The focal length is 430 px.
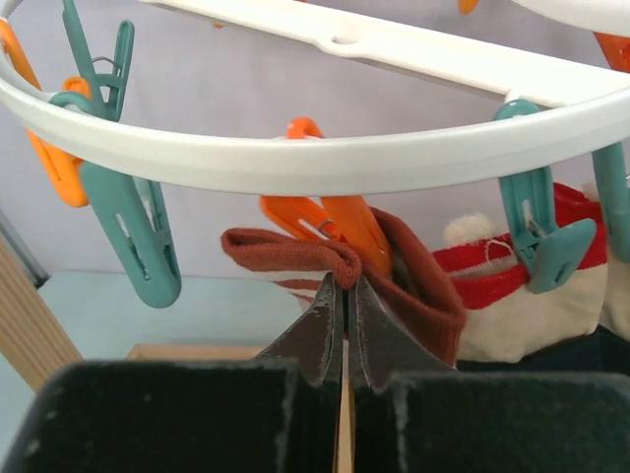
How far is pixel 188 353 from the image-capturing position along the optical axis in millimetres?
559

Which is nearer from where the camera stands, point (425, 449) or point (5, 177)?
point (425, 449)

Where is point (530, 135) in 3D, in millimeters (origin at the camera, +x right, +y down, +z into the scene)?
(56, -26, 105)

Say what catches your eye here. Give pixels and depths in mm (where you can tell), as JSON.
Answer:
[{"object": "hanger", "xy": [323, 163]}, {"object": "orange clip", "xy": [341, 222], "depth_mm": 135}]

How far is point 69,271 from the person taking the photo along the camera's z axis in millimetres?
818

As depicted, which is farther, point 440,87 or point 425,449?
point 440,87

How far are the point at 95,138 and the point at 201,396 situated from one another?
0.387 feet

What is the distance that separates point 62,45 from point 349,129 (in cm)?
36.7

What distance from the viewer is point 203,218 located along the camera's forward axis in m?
0.67

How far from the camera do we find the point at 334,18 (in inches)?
6.17

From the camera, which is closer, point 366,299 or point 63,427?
point 63,427

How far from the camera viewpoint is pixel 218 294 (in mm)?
711

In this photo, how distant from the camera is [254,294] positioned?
0.70m

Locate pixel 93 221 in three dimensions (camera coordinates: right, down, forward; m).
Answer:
(-0.364, -0.025, 0.727)

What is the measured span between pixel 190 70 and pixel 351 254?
46.6cm

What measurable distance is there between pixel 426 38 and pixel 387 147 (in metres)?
0.06

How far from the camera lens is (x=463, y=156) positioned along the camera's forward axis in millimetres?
106

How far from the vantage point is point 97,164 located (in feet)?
0.45
